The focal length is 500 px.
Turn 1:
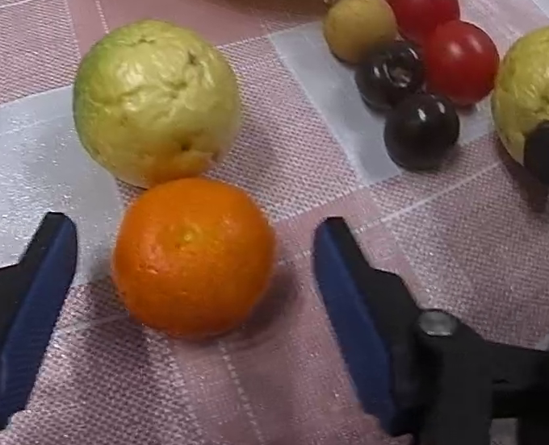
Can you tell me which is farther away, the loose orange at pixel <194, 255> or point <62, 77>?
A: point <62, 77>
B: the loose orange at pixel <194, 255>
A
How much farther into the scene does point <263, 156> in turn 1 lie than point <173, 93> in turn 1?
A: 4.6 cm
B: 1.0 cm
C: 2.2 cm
A
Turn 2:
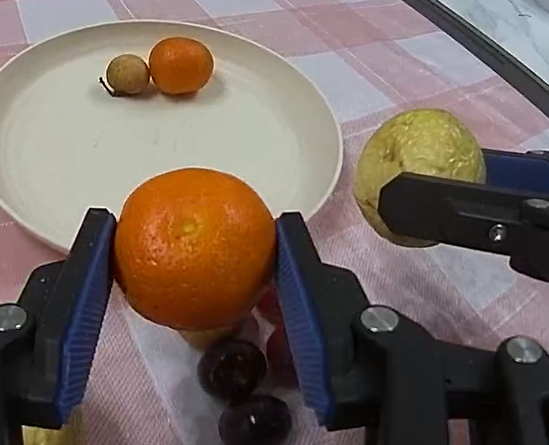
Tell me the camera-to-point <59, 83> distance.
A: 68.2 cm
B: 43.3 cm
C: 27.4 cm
C
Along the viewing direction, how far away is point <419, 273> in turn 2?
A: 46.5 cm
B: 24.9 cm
B
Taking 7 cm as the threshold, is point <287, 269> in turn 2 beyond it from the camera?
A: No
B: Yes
B
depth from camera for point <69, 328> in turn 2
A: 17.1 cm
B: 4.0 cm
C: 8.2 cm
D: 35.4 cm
C
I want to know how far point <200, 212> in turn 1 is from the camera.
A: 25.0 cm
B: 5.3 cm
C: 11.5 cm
C
